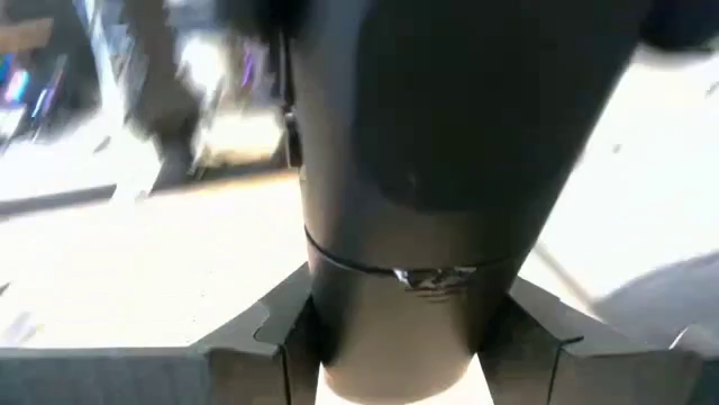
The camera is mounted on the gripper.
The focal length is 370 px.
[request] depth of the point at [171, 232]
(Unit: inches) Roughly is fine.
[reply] It's 17 inches away.
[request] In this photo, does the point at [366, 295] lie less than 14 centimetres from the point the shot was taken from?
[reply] yes
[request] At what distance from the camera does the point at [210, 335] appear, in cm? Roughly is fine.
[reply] 6 centimetres.
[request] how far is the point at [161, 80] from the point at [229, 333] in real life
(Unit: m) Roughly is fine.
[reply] Looks like 0.44 metres.
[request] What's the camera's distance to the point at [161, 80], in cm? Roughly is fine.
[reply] It's roughly 41 centimetres from the lens.
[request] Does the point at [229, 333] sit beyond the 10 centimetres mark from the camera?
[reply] no
